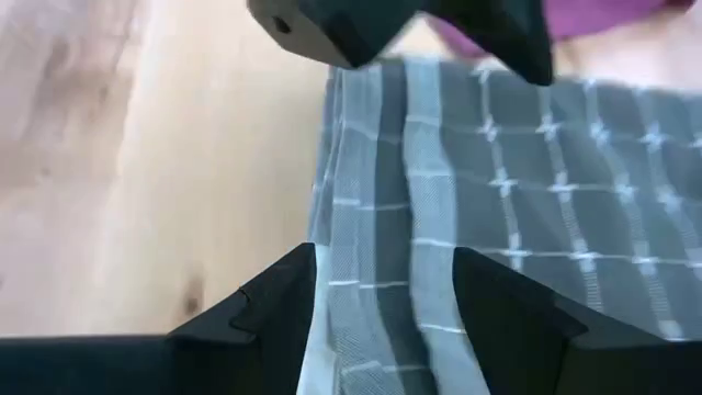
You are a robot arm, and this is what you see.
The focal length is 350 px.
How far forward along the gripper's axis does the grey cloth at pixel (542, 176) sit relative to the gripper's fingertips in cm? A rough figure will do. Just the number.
7

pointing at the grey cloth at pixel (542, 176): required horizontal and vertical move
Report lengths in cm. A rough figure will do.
8 right; 1 up

